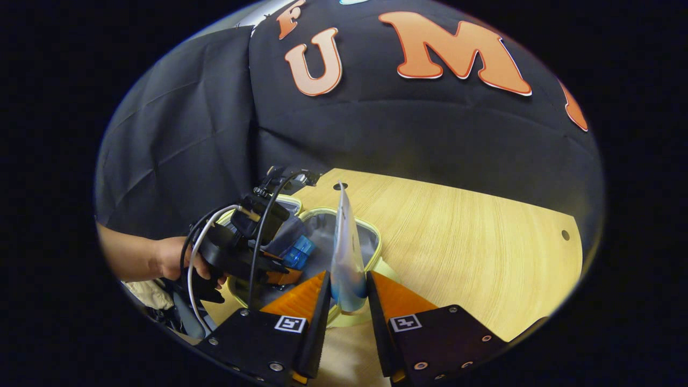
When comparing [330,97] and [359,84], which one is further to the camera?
[330,97]

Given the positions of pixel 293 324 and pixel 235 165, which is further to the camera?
pixel 235 165

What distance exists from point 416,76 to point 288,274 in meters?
0.582

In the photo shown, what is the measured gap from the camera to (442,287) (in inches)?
9.55

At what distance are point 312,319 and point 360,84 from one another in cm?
58.4

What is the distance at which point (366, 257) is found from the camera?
0.337 metres

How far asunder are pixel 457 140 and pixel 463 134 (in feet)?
0.097

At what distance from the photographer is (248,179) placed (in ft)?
2.776

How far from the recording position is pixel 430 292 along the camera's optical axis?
24.3cm

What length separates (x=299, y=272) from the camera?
30.2 cm

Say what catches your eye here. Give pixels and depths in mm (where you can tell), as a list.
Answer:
- thin pale tube [344, 252]: 111 mm
- cable [200, 237]

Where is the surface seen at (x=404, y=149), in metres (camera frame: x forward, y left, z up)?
(0.510, -0.184, 0.176)

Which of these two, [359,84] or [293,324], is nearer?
[293,324]

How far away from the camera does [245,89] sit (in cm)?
61.9

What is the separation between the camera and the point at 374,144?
561 mm

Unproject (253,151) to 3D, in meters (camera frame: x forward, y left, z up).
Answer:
(0.824, 0.512, 0.287)

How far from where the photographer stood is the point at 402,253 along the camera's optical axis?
337 millimetres

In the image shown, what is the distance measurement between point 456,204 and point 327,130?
539 mm
